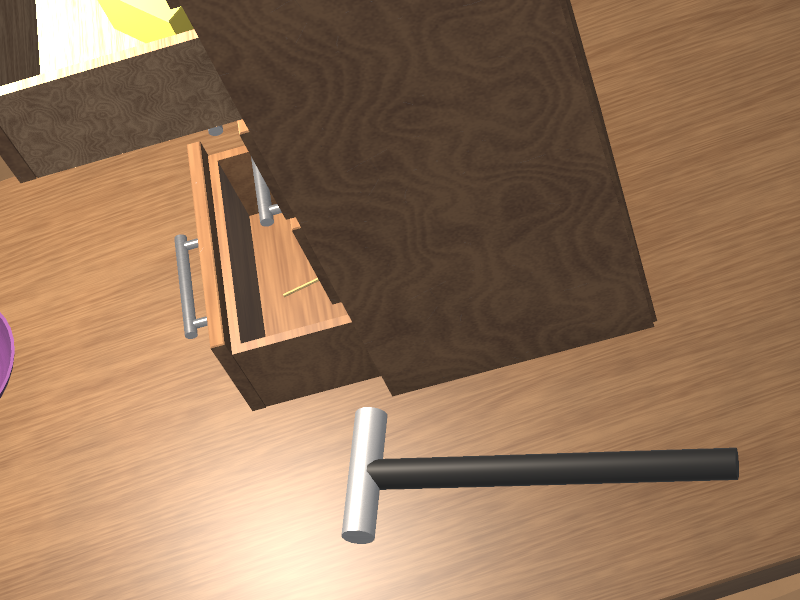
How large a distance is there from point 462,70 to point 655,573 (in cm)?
43.9

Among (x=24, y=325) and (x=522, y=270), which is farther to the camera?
(x=24, y=325)

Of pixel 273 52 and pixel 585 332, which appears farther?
pixel 585 332

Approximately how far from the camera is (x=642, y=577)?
152.5cm

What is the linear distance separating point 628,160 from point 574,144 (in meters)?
0.32

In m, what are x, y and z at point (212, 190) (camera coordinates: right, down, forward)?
(-0.159, -0.093, 1.696)

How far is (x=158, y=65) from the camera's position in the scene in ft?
4.28

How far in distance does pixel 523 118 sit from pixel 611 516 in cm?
35.3

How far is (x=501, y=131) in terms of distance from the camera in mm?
1390

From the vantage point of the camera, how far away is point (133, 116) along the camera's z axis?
4.406ft

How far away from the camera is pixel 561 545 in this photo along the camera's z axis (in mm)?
1556

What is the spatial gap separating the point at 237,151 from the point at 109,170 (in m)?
0.21

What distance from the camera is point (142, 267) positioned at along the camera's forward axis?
1801 mm

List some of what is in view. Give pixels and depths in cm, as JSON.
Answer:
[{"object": "hammer", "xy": [506, 471], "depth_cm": 157.4}]

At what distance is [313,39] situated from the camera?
1282 millimetres

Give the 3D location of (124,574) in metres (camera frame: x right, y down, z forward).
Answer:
(-0.227, 0.226, 1.642)

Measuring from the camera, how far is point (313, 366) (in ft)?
5.37
